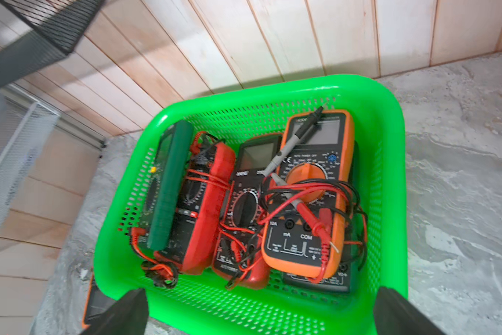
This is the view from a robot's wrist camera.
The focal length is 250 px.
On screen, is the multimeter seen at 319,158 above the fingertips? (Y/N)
Y.
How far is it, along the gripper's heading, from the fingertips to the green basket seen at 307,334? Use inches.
2.7 inches.
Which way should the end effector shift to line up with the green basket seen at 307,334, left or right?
Right.
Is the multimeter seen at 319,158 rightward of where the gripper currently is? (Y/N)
Y.
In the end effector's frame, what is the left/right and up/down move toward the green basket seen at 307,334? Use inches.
Right 1.5 inches, down 5.2 inches.
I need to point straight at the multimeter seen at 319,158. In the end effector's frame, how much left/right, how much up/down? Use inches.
Right 2.3 inches, down 1.1 inches.
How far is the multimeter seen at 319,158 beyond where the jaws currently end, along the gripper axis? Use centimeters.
18.0 centimeters.
